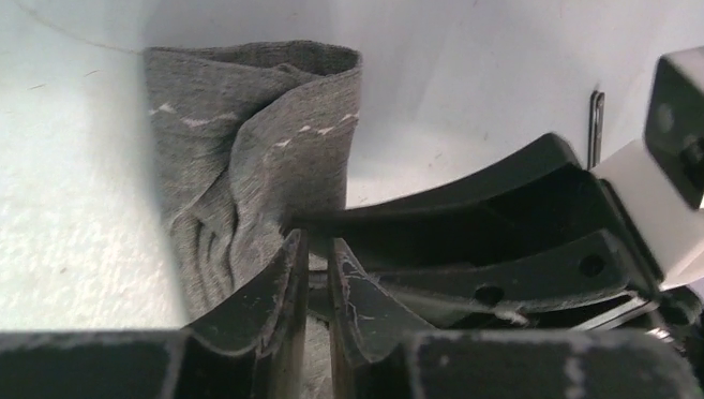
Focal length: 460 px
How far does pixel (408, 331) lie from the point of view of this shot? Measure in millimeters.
76
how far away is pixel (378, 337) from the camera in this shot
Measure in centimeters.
7.2
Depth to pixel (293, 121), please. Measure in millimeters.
164
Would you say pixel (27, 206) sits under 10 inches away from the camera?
yep
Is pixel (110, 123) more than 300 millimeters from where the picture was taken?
nope
